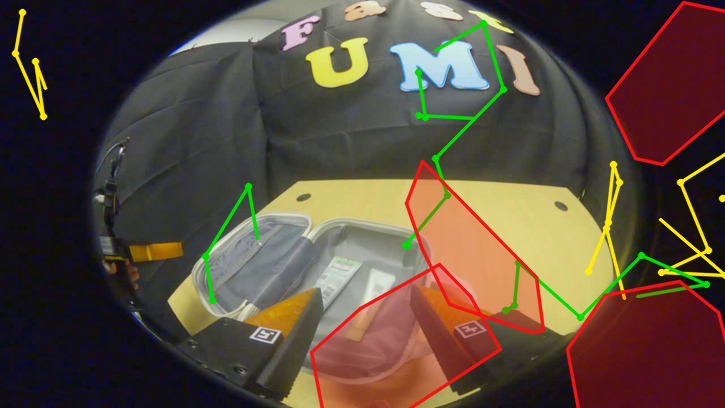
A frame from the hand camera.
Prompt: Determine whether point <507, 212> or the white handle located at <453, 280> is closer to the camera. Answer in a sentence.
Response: That's the white handle located at <453, 280>.

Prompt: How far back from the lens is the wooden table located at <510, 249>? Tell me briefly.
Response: Maybe 27.1 cm.

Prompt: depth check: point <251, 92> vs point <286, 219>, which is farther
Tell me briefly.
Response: Point <251, 92>, by depth.

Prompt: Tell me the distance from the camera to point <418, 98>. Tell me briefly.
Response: Depth: 54.2 cm.

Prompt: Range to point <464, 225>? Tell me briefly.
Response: Around 36.8 cm.

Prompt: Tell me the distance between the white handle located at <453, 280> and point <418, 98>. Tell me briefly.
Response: 67.6 cm or so.

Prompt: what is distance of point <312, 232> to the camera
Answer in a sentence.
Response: That's 32.6 cm.

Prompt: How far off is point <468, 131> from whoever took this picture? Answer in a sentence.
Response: I'd estimate 53.6 cm.

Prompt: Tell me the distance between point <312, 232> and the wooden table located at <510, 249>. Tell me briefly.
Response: Approximately 40.0 cm.

